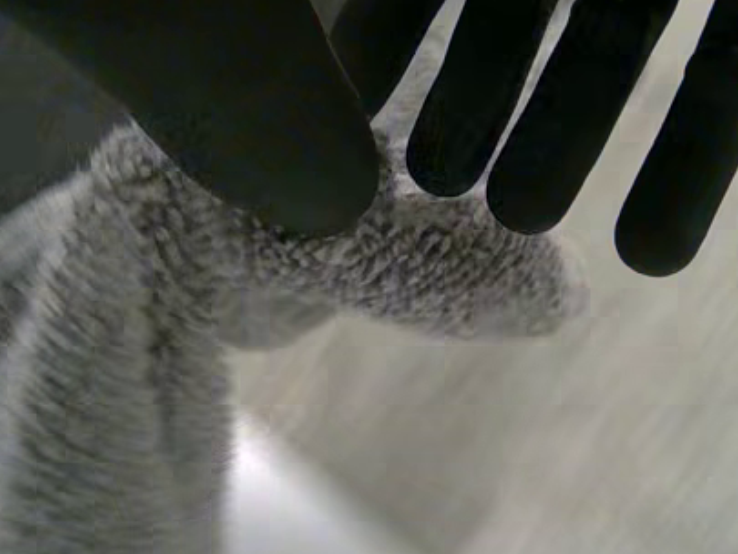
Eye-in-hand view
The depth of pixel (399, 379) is 66.0 cm.
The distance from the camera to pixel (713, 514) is 54.5 cm.
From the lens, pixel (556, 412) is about 60.0 cm away.
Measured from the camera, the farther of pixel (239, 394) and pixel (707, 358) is pixel (239, 394).
